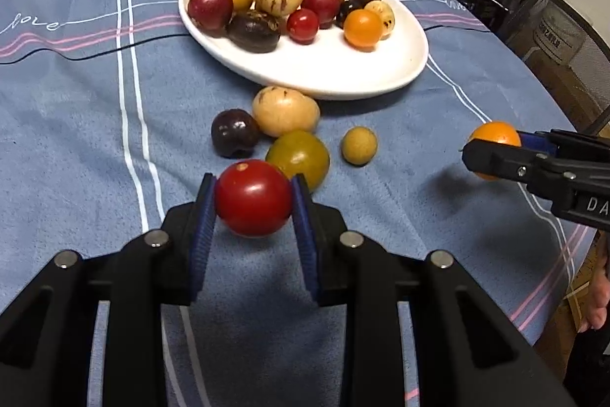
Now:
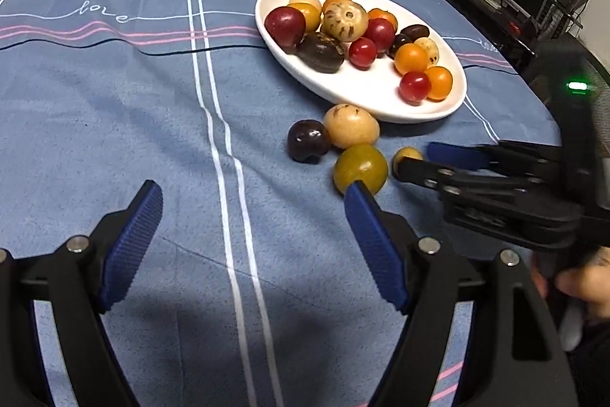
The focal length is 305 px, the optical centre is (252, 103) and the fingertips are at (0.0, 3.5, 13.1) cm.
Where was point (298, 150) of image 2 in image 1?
[223, 145]
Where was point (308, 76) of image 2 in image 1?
[232, 59]
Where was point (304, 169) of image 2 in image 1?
[231, 166]
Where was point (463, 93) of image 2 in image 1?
[425, 57]
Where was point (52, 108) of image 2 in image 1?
out of view
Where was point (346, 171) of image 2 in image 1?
[276, 164]
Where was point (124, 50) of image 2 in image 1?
[48, 59]
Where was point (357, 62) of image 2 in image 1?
[297, 36]
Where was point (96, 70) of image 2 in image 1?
[21, 84]
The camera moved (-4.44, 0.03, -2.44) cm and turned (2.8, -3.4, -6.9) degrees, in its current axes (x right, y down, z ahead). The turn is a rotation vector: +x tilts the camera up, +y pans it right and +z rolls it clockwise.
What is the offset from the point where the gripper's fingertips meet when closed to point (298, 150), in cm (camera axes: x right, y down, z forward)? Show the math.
Match in image 1: (223, 145)
Lens distortion: small
Without the rotation = (223, 145) rotated by (-2.8, 3.4, 6.9) degrees = (235, 157)
Shift in x = 235 - 298 = -63 px
Pixels from centre = 235 - 252 = -17 px
Depth = (focal length · move right - pixels from centre · move ahead) / shift = (305 · (-4.44) - (-17) · (-2.44)) / (-63) = (-1354.2 - 41.48) / (-63) = -1395.68 / (-63) = 22.2 cm
Right of the camera = (x - centre x) · depth / focal length = (298 - 252) · 22.2 / 305 = 3.3 cm
Down from the camera = (y - centre y) · depth / focal length = (150 - 103) · 22.2 / 305 = 3.4 cm
From the fingertips = (right, down, depth) - fingertips = (3.3, 3.4, 22.2) - (0.0, 3.5, 13.1) = (3.3, -0.1, 9.1) cm
Between the fingers? no
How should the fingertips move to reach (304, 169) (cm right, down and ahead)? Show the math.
Match in image 1: (231, 166)
Lens distortion: small
Without the rotation = (231, 166) rotated by (-2.8, 3.4, 6.9) degrees = (241, 180)
Shift in x = 241 - 304 = -63 px
Pixels from centre = 241 - 252 = -11 px
Depth = (focal length · move right - pixels from centre · move ahead) / shift = (305 · (-4.44) - (-11) · (-2.44)) / (-63) = (-1354.2 - 26.84) / (-63) = -1381.04 / (-63) = 21.9 cm
Right of the camera ≈ 3.9 cm
Down from the camera ≈ 4.9 cm
From the fingertips = (right, down, depth) - fingertips = (3.9, 4.9, 21.9) - (0.0, 3.5, 13.1) = (3.9, 1.4, 8.8) cm
Between the fingers? no
